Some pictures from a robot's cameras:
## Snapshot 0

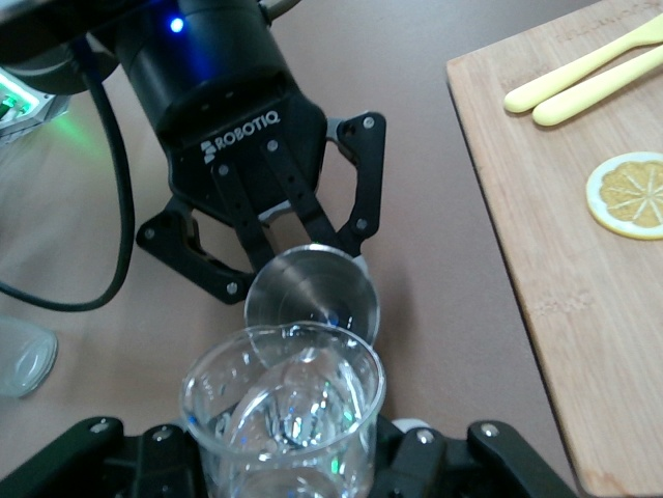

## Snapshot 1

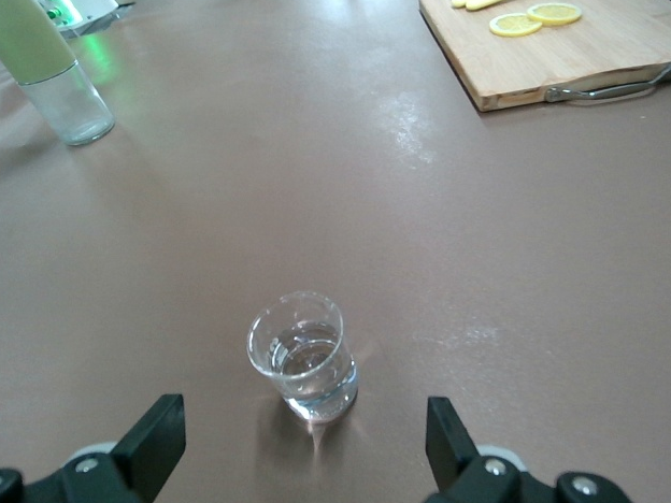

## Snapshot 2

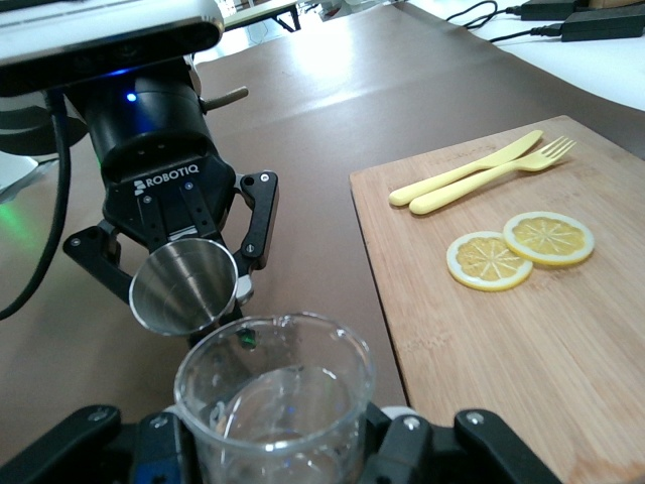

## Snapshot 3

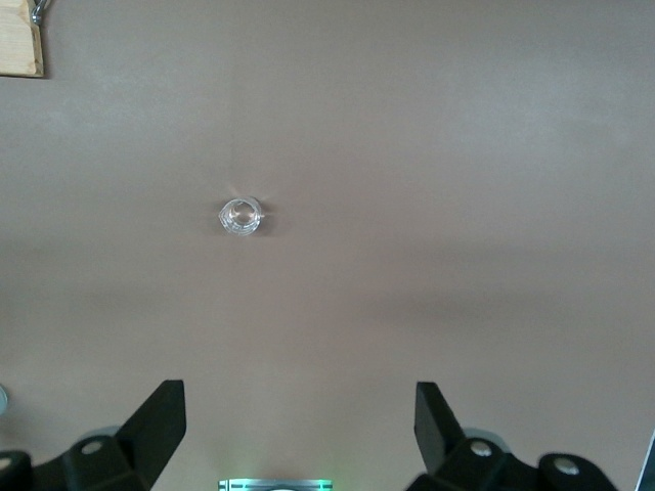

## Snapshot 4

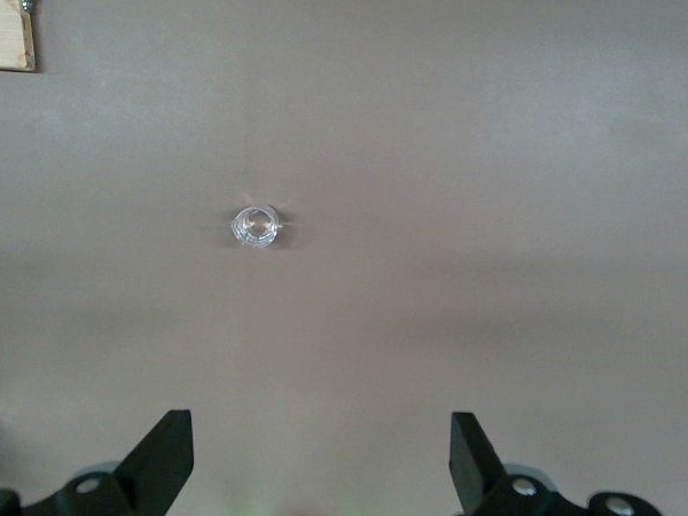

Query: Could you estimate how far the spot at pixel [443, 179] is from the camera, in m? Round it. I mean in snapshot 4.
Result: 0.57 m
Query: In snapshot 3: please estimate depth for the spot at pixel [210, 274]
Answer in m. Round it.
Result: 0.59 m
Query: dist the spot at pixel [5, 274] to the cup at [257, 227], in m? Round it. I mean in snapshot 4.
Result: 0.33 m
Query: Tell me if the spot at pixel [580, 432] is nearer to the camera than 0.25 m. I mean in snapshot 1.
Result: yes
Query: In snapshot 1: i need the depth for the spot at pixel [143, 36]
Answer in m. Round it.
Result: 0.81 m
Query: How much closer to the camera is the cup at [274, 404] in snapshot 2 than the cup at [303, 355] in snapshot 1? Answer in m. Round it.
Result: 0.09 m
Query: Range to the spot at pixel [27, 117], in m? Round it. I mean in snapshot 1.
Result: 0.62 m
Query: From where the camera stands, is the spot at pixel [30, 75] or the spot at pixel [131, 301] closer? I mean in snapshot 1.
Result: the spot at pixel [131, 301]
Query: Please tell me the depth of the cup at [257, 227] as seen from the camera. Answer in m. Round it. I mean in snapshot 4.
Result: 0.57 m
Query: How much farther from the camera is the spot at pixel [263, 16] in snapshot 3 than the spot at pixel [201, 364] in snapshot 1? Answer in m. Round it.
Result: 0.24 m
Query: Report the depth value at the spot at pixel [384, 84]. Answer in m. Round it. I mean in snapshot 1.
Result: 0.48 m
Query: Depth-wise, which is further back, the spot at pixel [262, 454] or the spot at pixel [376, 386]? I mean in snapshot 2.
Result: the spot at pixel [376, 386]
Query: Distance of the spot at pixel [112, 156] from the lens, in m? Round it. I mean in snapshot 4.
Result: 0.55 m
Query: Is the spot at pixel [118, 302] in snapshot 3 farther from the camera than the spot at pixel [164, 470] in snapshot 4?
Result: yes
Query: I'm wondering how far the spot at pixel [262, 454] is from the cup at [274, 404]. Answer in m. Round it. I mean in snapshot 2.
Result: 0.05 m
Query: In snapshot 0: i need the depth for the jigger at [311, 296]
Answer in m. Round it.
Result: 0.17 m
